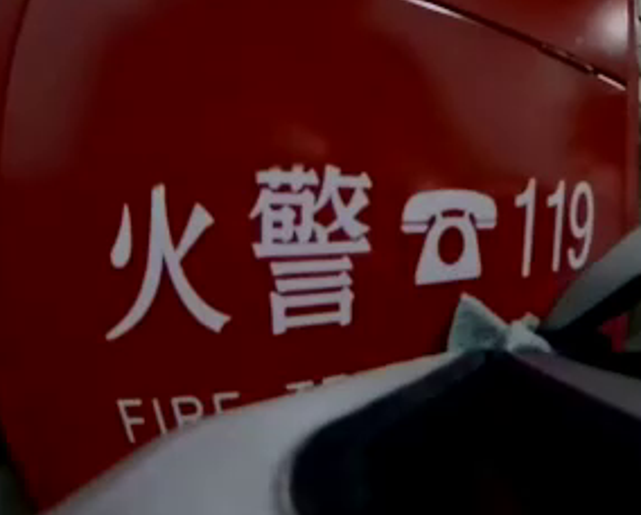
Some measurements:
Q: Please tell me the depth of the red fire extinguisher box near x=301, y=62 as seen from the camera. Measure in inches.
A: About 4.3 in
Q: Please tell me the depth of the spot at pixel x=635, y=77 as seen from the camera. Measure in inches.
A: About 5.4 in
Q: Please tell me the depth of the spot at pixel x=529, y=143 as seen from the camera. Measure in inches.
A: About 5.2 in
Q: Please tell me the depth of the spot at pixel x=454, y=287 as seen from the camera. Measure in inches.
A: About 5.6 in
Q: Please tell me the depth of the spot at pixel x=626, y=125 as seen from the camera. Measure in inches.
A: About 5.7 in
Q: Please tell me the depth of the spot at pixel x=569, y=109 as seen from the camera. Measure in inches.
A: About 5.3 in
